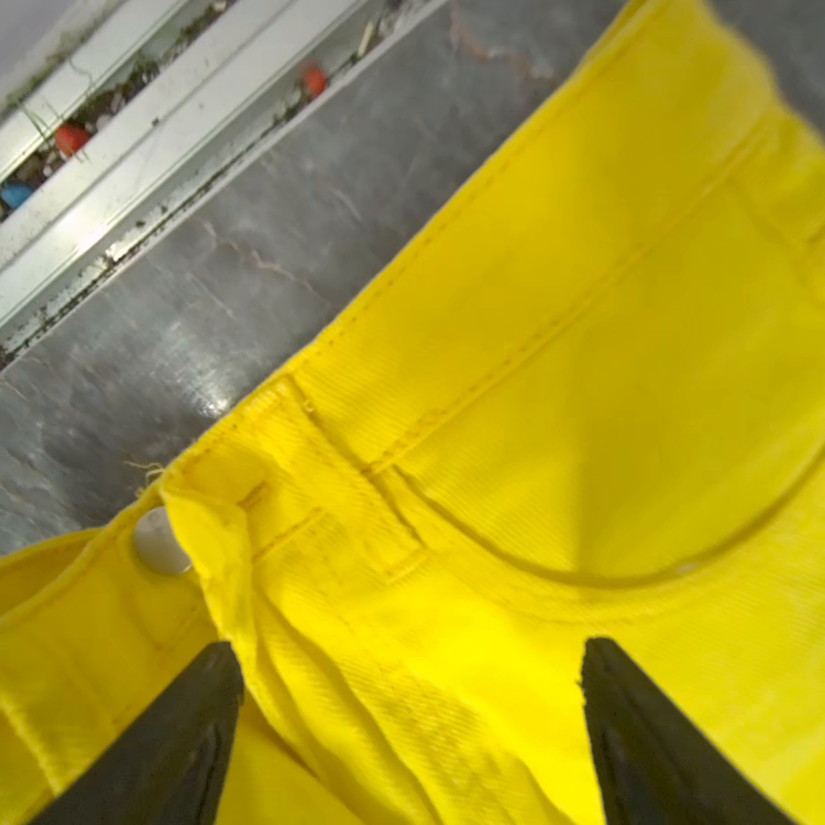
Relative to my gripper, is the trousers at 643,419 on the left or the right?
Right

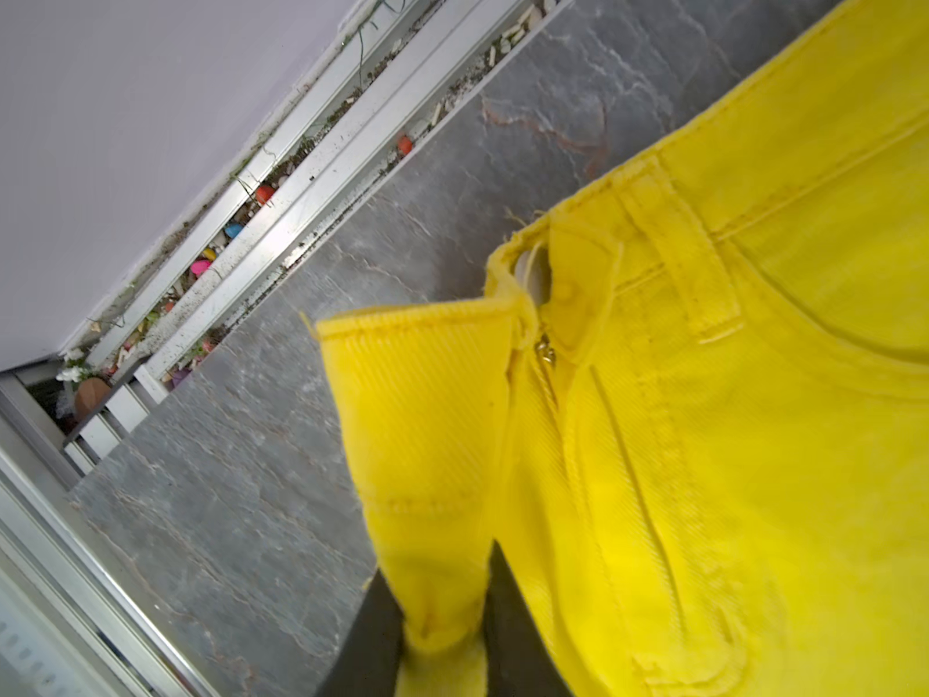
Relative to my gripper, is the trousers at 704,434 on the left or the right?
Right

